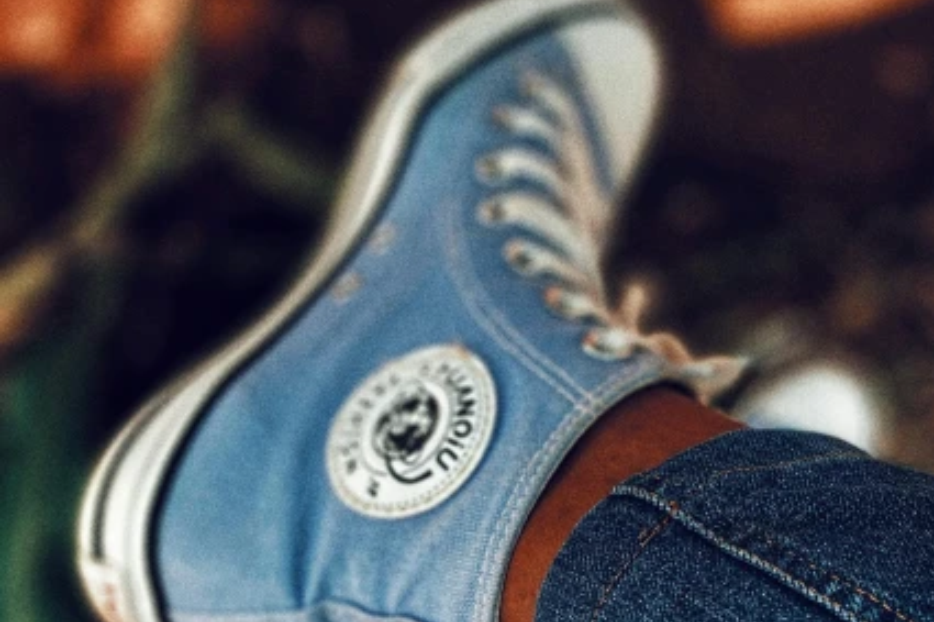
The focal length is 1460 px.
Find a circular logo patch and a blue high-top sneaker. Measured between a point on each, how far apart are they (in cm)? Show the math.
Circular logo patch: at (412, 431), depth: about 43.2 cm
Blue high-top sneaker: at (407, 365), depth: about 45.5 cm
Difference across the image: about 2.1 cm
Depth difference = 45.5 - 43.2 = 2.3 cm
Straight-line distance = sqrt(difference across the image^2 + depth difference^2) = sqrt(2.1^2 + 2.3^2) = 3.1 cm
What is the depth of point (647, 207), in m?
0.650
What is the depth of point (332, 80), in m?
0.635
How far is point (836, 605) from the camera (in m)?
0.339
